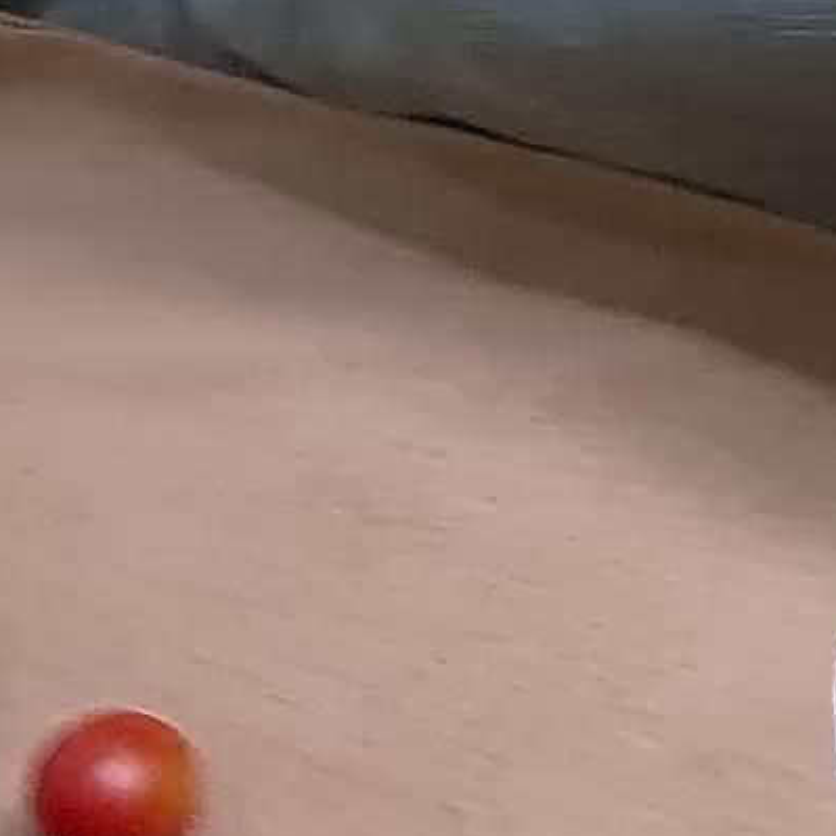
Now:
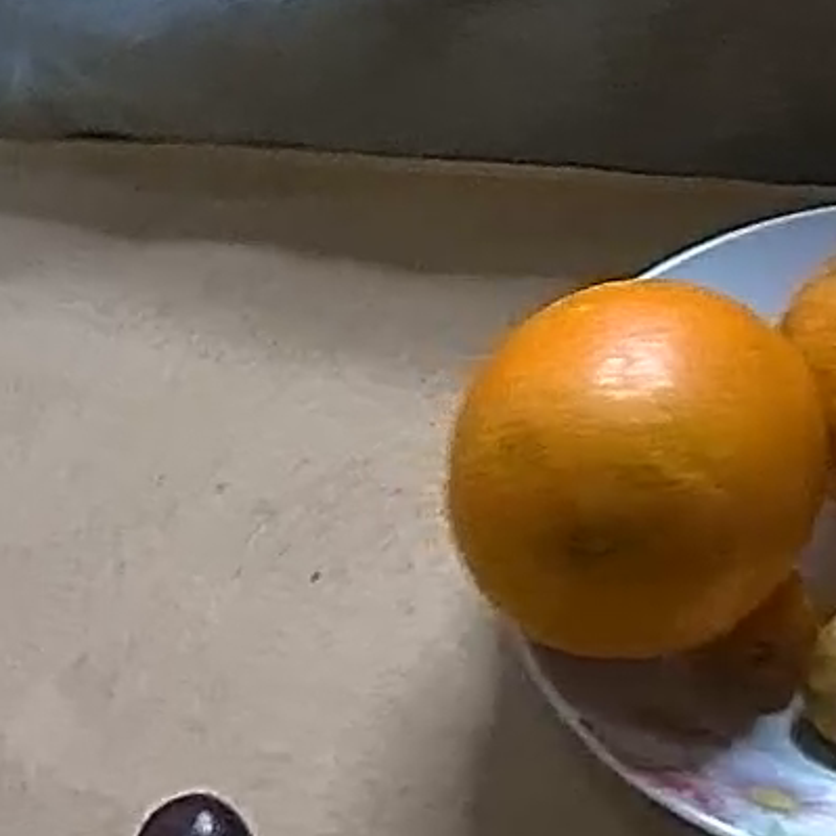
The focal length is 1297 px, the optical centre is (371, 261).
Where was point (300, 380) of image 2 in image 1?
[748, 561]
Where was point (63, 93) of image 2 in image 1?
[427, 73]
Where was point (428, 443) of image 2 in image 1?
out of view
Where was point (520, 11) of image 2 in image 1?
out of view
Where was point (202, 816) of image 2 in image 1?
out of view
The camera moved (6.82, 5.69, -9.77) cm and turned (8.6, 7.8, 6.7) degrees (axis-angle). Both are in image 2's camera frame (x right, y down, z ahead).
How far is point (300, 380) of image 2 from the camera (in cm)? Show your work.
Match in image 1: (748, 561)
Lens distortion: too large to triangulate
Depth by eye ≈ 33.7 cm
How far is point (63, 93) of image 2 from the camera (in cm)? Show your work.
Match in image 1: (427, 73)
Lens distortion: small
Corrected for the turn = (427, 73) rotated by (-8.6, -7.8, -6.7) degrees = (240, 274)
Parallax in y = 274 - 93 = 181 px
Pixels from centre = 274 - 261 = 13 px
Depth = (focal length * move down - pixels from centre * move ahead) / parallax = (1297 * 5.69 - 13 * (-9.77)) / 181 = (7379.93 - (-127.01)) / 181 = 7506.94 / 181 = 41.5 cm
